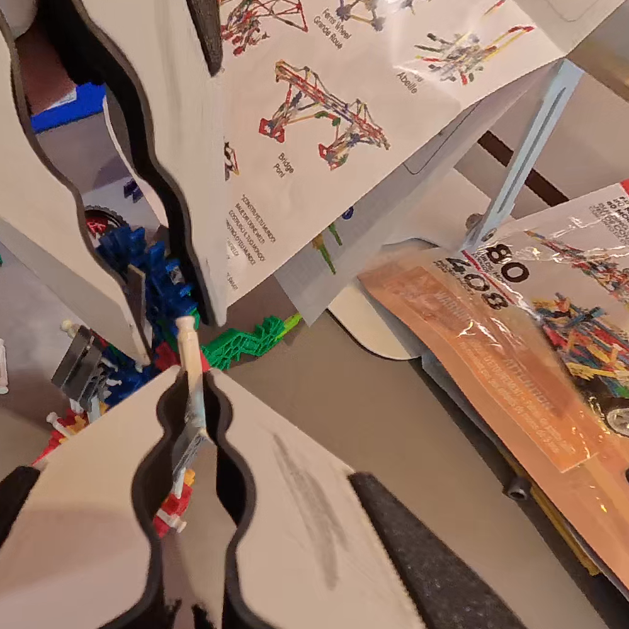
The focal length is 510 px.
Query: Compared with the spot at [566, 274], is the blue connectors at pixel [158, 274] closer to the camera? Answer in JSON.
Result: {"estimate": true}
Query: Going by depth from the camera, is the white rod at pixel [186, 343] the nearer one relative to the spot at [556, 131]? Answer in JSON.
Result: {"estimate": true}
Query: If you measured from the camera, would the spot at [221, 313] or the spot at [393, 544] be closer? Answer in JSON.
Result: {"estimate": "spot at [393, 544]"}
